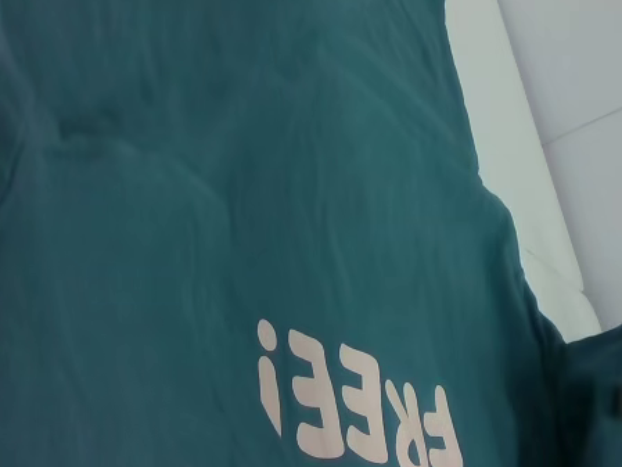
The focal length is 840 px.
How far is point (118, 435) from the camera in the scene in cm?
24.6

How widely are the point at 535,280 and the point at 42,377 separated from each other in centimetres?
56.0

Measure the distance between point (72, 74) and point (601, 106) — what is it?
2.422 ft

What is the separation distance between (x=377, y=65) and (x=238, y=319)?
30.0cm

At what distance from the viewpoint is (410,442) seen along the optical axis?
408 millimetres

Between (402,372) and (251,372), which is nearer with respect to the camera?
(251,372)

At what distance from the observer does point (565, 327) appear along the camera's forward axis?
2.428 feet

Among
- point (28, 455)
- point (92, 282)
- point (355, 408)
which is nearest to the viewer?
point (28, 455)

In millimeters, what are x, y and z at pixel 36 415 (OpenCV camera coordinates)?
(-69, 46, 216)

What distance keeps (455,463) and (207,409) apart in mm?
195

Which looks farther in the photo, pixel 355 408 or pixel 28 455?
pixel 355 408

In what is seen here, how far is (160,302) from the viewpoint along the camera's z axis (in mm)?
285

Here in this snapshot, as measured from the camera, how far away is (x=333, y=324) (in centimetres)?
38.9

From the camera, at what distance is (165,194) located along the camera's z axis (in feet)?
0.988

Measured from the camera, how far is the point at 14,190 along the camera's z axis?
0.239 metres

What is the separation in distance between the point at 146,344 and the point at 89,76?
0.338 ft

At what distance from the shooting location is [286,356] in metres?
0.346

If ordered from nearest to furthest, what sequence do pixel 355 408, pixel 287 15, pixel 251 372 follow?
pixel 251 372, pixel 355 408, pixel 287 15

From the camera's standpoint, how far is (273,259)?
0.368m

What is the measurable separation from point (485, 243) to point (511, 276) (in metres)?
0.033

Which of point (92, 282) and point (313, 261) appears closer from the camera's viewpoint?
point (92, 282)

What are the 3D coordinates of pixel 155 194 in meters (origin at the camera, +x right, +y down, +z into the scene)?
(-0.054, -0.013, 0.297)

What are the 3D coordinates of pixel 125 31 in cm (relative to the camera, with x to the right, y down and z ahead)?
(-7.3, -8.0, 34.2)
